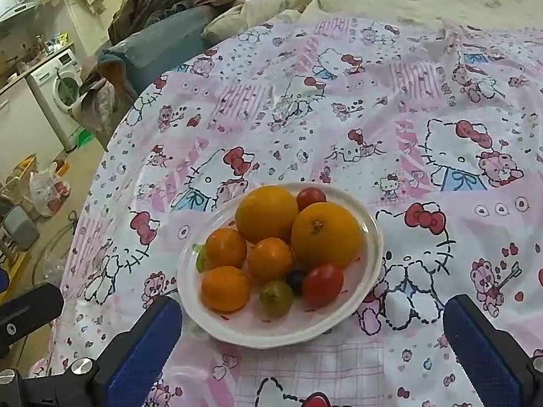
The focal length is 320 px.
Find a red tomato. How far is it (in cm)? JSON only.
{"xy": [323, 282], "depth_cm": 25.8}
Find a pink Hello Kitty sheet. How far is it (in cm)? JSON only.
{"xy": [522, 177], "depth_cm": 28.8}
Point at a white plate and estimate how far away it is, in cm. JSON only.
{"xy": [245, 327], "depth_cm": 25.7}
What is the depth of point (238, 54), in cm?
63.8
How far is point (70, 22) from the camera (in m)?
1.87
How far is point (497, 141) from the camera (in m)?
0.35
